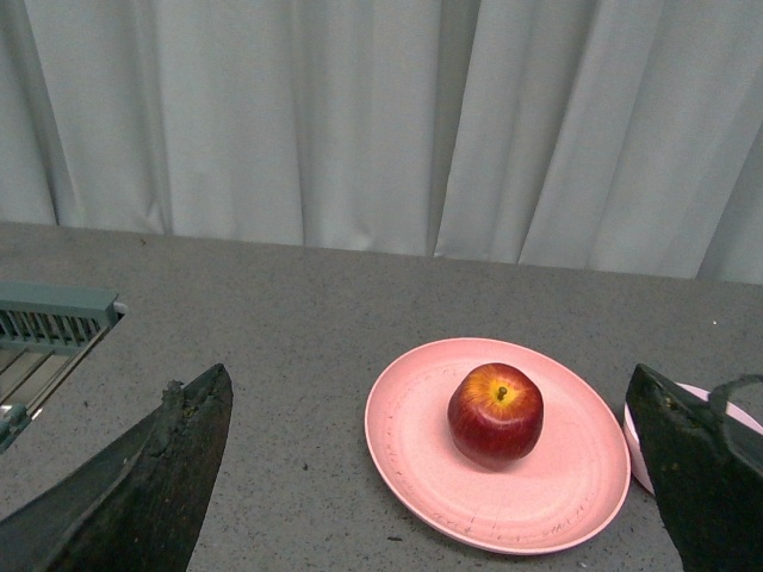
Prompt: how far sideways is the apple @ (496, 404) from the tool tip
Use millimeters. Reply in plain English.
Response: The sideways correction needed to align the end effector with the apple @ (496, 404) is 83 millimeters right.

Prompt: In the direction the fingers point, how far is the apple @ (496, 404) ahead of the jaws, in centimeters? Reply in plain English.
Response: Only counting the approach direction, the apple @ (496, 404) is forward of the fingertip plane by 20.5 centimeters.

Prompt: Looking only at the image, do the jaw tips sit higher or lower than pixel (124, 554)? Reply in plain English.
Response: In the image, the jaw tips appear higher than pixel (124, 554).

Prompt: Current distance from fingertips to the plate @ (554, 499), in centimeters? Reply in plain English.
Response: The gap between the jaw tips and the plate @ (554, 499) is about 34.9 centimeters.

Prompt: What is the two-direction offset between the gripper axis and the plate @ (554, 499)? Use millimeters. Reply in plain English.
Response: To line the gripper up with the plate @ (554, 499) in its own frame, it should move 133 millimeters right and 274 millimeters down.

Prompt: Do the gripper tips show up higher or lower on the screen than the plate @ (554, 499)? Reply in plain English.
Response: In the photo, the gripper tips appear higher than the plate @ (554, 499).

